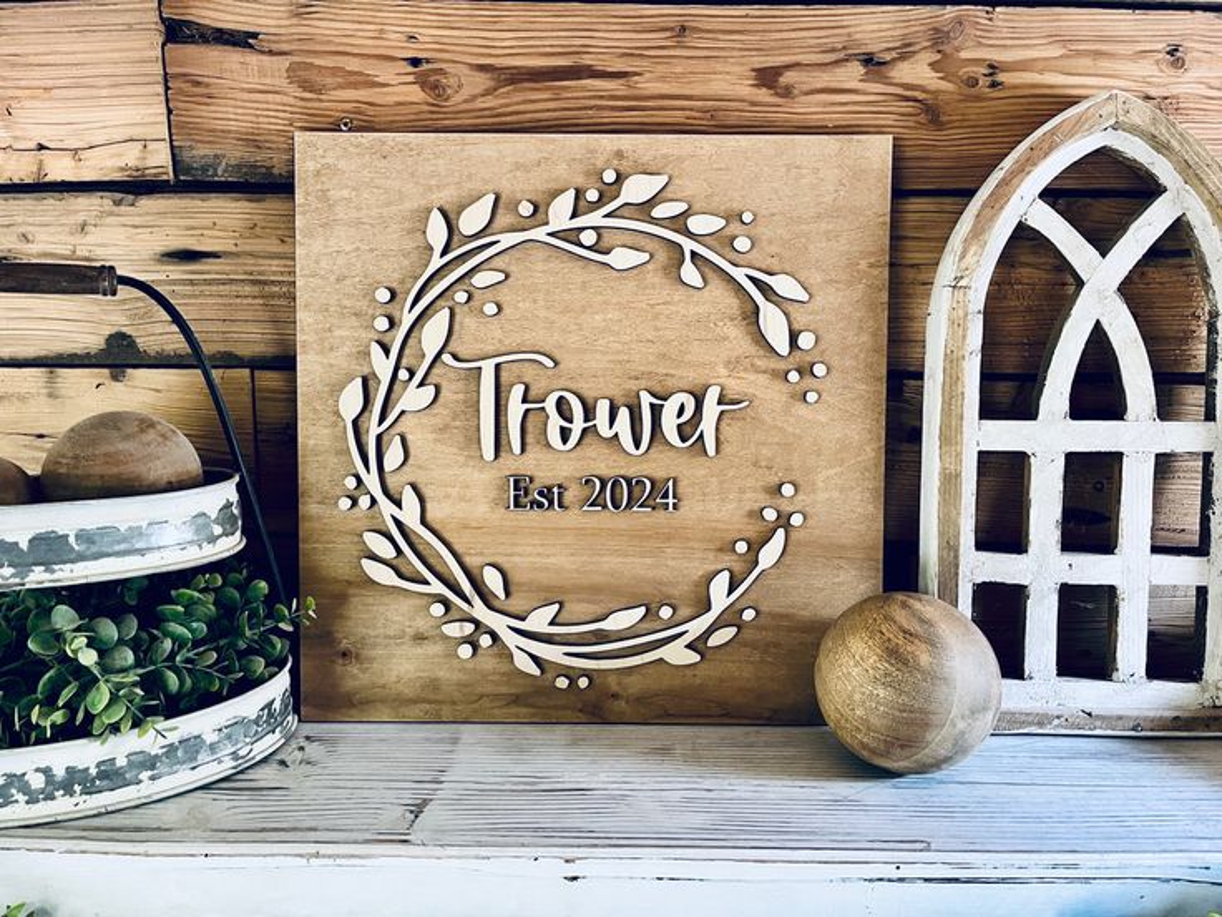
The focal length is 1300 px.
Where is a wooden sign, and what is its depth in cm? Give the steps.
Location: (586, 419)
Edge pixels: (317, 718), (840, 140)
Size in pixels = √((840 - 317)² + (718 - 140)²) = 779 px
True size ≈ 40.3 cm
Depth = focal length × true size / size in pixels = 1300 × 40.3 / 779 = 67.3 cm
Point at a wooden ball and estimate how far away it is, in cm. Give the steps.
Location: (907, 683)
Edge pixels: (827, 632), (988, 733)
Size in pixels = √((988 - 827)² + (733 - 632)²) = 190 px
True size ≈ 8.7 cm
Depth = focal length × true size / size in pixels = 1300 × 8.7 / 190 = 59.5 cm
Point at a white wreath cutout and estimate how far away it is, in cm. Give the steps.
Location: (419, 394)
Edge pixels: (518, 668), (568, 190)
Size in pixels = √((568 - 518)² + (668 - 190)²) = 481 px
True size ≈ 24.8 cm
Depth = focal length × true size / size in pixels = 1300 × 24.8 / 481 = 67.0 cm
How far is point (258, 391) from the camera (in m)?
0.697
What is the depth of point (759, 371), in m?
0.670
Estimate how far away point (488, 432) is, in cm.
66.7
